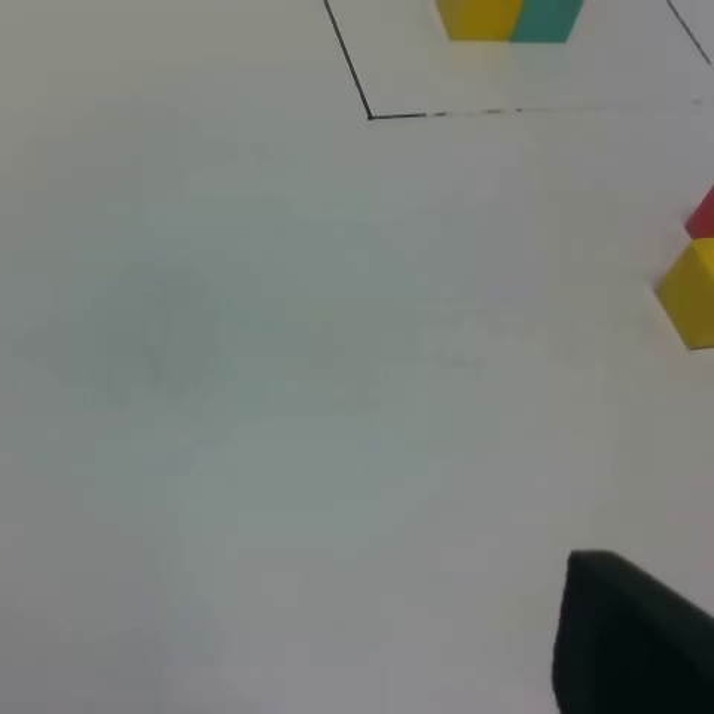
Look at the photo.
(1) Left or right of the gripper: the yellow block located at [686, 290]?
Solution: right
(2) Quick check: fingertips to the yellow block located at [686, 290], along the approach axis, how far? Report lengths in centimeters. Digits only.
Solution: 31.1
